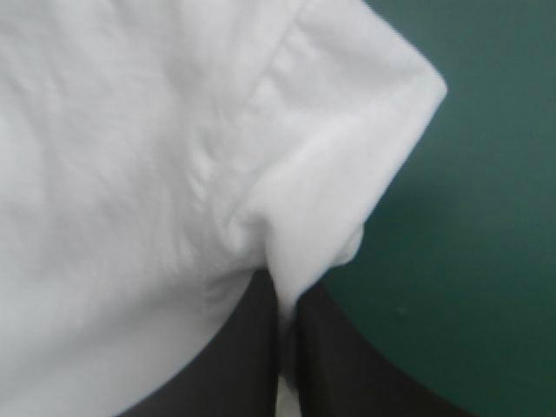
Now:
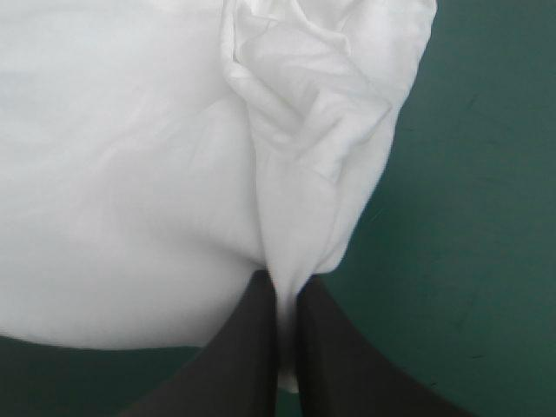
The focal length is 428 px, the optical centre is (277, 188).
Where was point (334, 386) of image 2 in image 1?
on the gripper
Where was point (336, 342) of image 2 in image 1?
on the gripper
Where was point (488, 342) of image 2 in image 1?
out of view
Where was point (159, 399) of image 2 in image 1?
on the gripper
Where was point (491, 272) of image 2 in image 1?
out of view
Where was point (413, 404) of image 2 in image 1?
on the gripper
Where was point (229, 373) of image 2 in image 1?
on the gripper
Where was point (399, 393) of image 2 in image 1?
on the gripper
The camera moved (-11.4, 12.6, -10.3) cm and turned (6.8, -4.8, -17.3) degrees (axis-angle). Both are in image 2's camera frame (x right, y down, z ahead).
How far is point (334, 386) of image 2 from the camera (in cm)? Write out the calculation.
Same point in image 1: it moves with the camera, so can't triangulate
Depth by eye ≈ 6.7 cm
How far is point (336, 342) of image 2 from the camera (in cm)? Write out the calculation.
Same point in image 1: it moves with the camera, so can't triangulate
Depth by eye ≈ 8.1 cm
